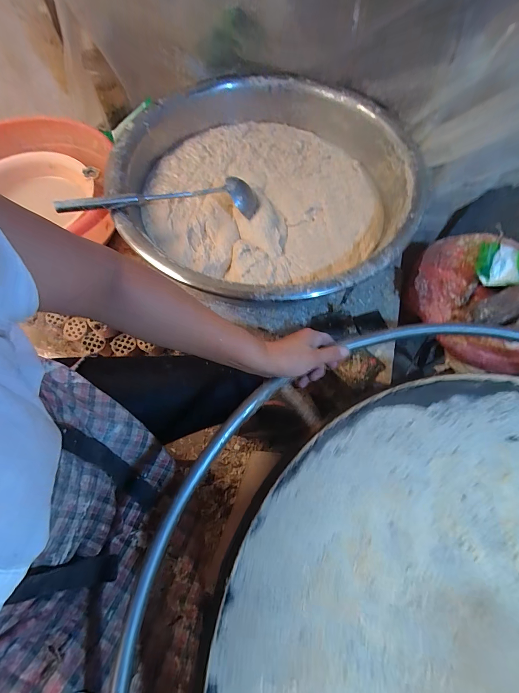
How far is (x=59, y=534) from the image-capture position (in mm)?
351

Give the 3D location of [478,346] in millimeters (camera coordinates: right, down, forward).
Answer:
(425, 0, 591)

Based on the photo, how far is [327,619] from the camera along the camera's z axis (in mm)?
292

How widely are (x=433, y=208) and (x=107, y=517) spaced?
848mm

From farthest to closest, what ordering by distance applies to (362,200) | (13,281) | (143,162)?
(143,162)
(362,200)
(13,281)

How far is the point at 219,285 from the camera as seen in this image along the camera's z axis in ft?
1.605

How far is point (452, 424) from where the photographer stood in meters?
0.366

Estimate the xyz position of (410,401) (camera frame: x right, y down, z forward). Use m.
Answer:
(0.187, 0.068, 0.377)

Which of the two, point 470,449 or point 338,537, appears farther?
point 470,449

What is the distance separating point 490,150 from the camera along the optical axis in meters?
0.577

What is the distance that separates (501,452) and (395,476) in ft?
0.426

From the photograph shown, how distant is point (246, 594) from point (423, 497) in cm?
21.0

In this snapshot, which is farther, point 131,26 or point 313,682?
point 131,26

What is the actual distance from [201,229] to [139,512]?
537 mm

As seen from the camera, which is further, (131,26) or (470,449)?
(131,26)

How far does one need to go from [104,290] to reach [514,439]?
497mm

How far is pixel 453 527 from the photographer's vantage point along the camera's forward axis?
0.321 m

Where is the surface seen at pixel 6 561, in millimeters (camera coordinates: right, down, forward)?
(-187, 159, 226)

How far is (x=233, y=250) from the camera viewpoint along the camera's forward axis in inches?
22.96

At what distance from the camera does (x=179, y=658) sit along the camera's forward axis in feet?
1.320

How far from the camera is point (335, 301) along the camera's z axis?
2.234 ft

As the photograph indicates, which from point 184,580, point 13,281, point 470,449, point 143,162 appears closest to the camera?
point 13,281

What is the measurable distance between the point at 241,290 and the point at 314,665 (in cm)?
43.7
